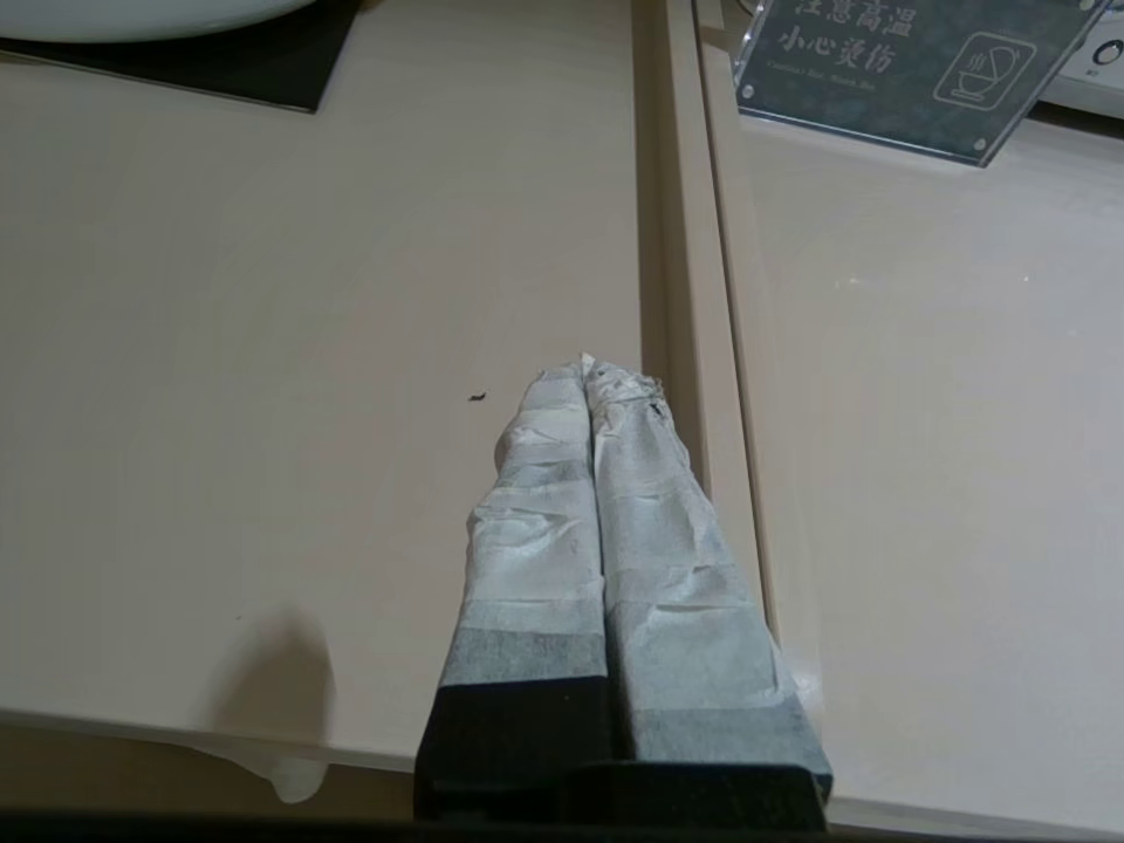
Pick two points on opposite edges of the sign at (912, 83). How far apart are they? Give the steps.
True span ≈ 15.1 cm
Opposite edges: (737, 83), (1048, 83)
Apparent span = 1048 − 737 = 311 px
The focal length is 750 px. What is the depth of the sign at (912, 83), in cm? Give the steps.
Distance from the camera = focal length × true span / apparent span = 750 × 15.1 / 311 = 36.4 cm
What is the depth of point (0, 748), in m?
0.196
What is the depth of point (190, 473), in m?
0.243
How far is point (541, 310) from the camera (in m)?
0.305
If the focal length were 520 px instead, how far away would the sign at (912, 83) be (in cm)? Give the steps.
Distance from the camera = focal length × true span / apparent span = 520 × 15.1 / 311 = 25.2 cm
